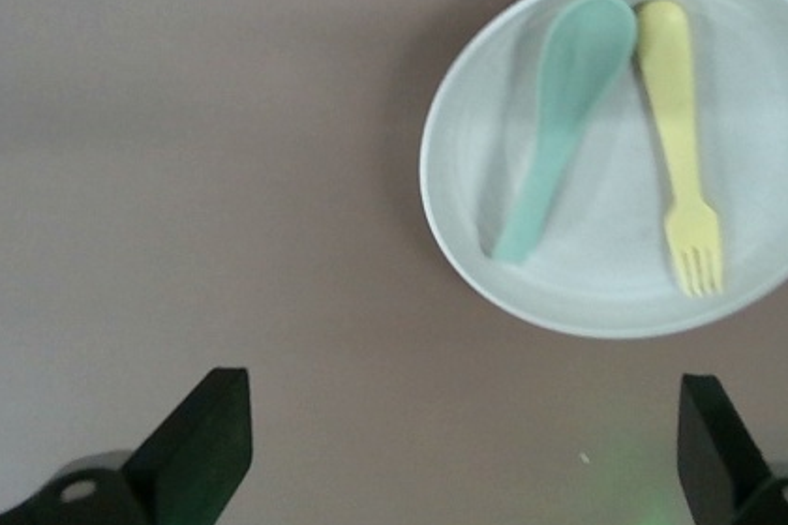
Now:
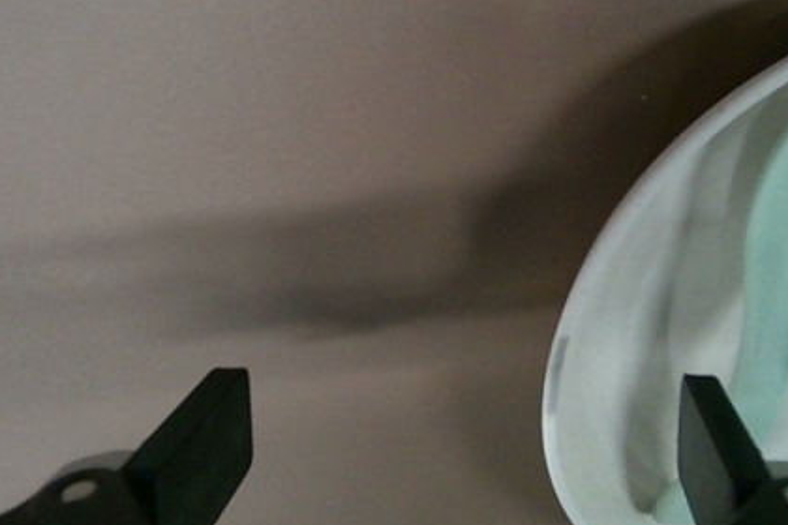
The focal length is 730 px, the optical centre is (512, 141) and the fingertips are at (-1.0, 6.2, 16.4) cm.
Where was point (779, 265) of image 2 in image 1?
[551, 108]
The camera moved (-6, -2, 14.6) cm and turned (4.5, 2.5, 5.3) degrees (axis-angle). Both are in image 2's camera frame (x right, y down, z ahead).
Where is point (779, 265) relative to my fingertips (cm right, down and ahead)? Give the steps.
In image 1: (551, 108)
Lens distortion: small
With the camera's turn undone = (551, 108) rotated by (-4.5, -2.5, -5.3) degrees = (519, 163)
Shift in x = 519 - 779 = -260 px
Pixels from centre = 519 - 512 = 7 px
Depth = (focal length × move right - pixels from centre × move ahead) / shift = (730 × (-6) - 7 × 14.6) / (-260) = (-4380 - 102.2) / (-260) = -4482.2 / (-260) = 17.2 cm
Right of the camera = (x - centre x) × depth / focal length = (779 - 512) × 17.2 / 730 = 6.3 cm
Down from the camera = (y - centre y) × depth / focal length = (265 - 141) × 17.2 / 730 = 2.9 cm
Offset = (right, down, depth) - fingertips = (6.3, 2.9, 17.2) - (-1.0, 6.2, 16.4) = (7.3, -3.3, 0.8) cm
If I closed now, would that point be between the fingertips? no
